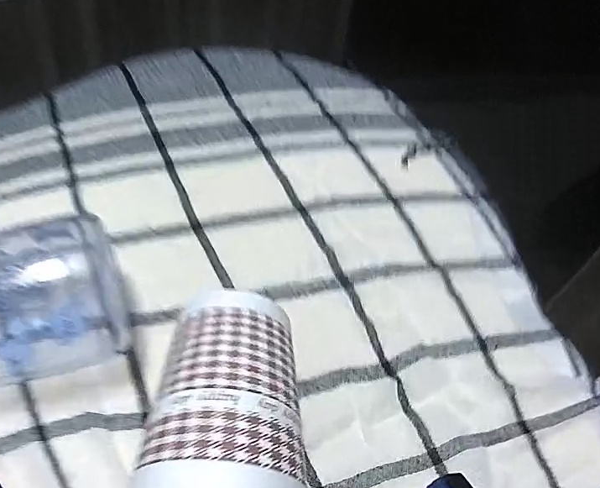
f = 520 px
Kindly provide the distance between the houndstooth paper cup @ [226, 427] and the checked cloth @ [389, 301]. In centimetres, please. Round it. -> It comes to 14 centimetres.
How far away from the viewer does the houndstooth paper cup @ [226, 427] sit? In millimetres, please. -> 160 millimetres, roughly.
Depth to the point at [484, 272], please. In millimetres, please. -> The depth is 301 millimetres.
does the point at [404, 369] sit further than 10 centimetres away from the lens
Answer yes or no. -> yes
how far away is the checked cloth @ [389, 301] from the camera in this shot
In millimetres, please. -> Roughly 277 millimetres from the viewpoint.
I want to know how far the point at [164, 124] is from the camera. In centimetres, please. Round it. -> It's roughly 34 centimetres from the lens.
